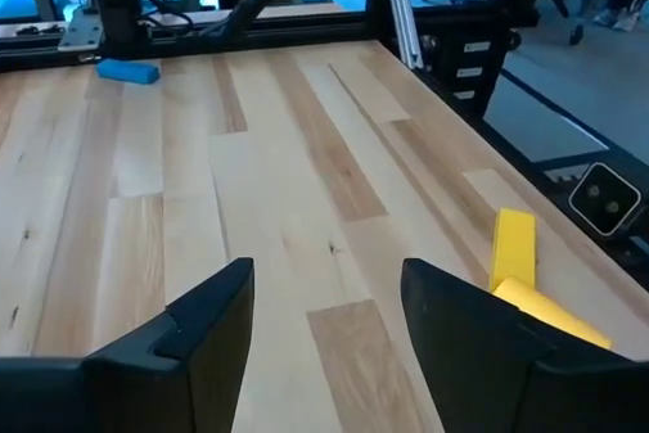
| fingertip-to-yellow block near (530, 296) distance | 7 inches |
